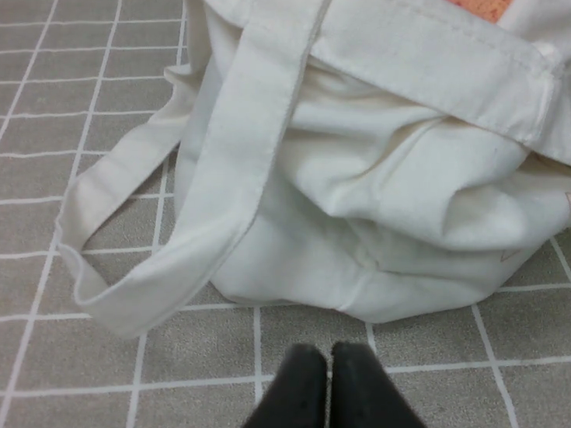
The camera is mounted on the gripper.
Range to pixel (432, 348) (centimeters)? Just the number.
30.2
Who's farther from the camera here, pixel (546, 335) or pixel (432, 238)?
pixel (546, 335)
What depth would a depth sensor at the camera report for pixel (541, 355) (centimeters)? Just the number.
29.8
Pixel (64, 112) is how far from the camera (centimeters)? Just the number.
43.9
